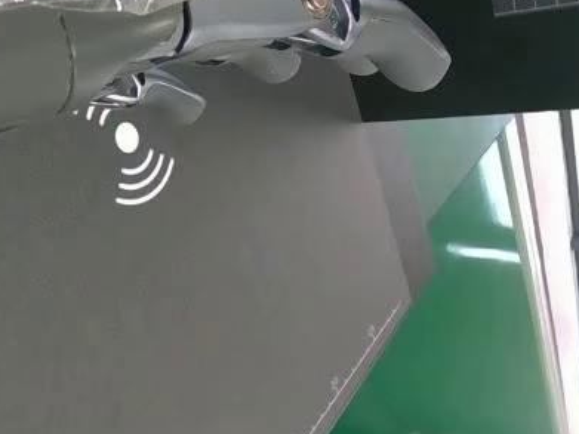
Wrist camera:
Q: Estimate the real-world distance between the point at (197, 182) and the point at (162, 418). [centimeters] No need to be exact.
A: ~11 cm
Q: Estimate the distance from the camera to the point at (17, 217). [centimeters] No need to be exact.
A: ~22 cm
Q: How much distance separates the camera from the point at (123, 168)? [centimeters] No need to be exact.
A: ~26 cm
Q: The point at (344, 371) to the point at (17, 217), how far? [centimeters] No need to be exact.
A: ~24 cm
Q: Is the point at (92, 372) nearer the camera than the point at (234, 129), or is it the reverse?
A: the point at (92, 372)
